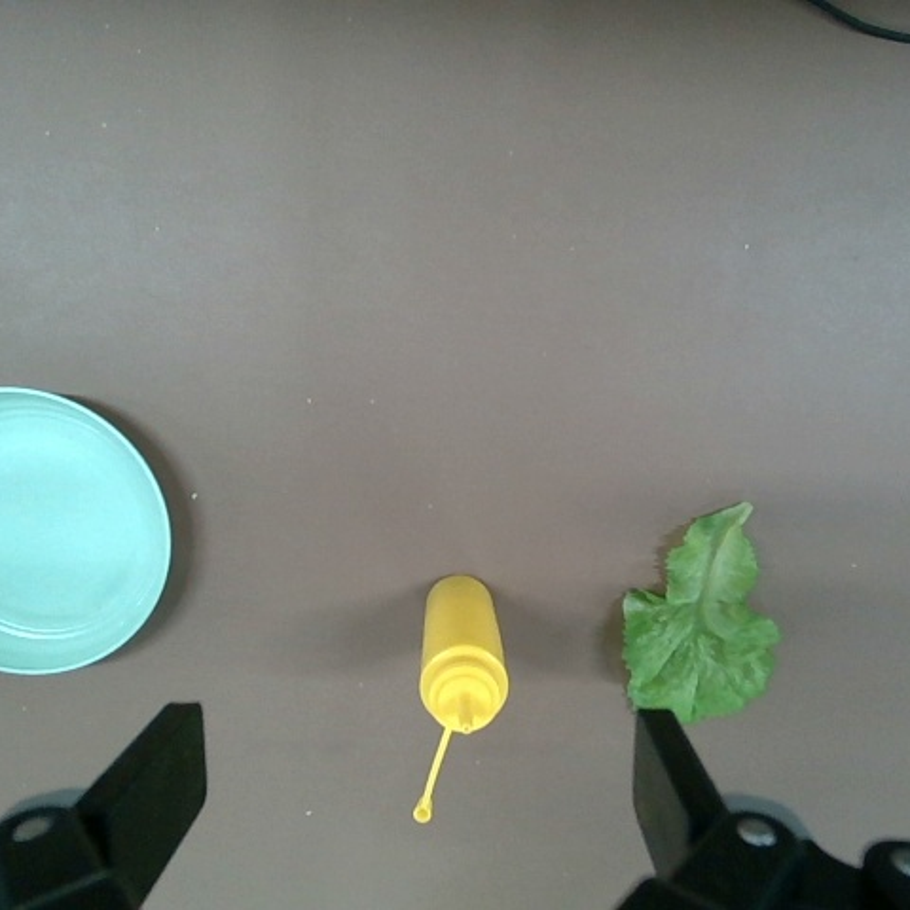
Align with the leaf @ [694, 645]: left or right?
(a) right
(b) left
(a) right
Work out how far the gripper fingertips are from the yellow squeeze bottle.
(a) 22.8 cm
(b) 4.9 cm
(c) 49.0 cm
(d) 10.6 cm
(a) 22.8 cm
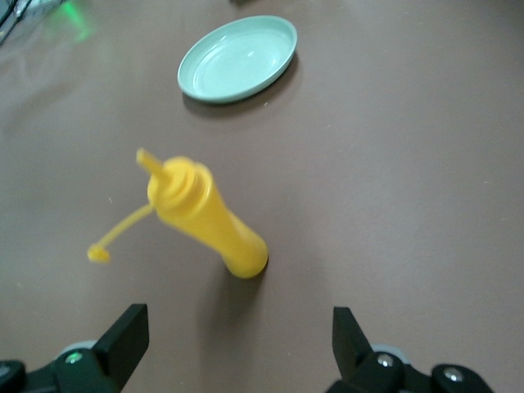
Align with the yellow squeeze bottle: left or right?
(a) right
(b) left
(b) left
